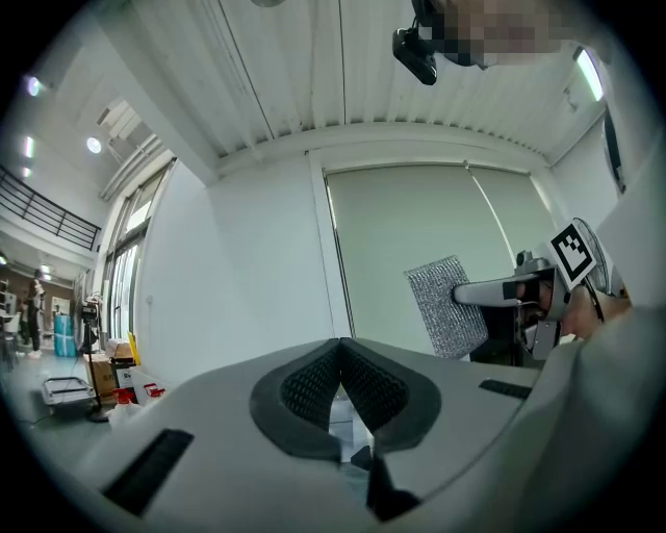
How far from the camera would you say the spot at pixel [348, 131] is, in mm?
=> 1252 mm
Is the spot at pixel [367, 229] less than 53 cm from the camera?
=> no
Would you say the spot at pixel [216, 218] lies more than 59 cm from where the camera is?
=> yes
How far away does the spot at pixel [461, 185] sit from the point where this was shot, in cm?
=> 136.9 cm
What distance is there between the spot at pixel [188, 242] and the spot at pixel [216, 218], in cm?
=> 38.3 cm
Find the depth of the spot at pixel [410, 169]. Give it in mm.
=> 1446 mm
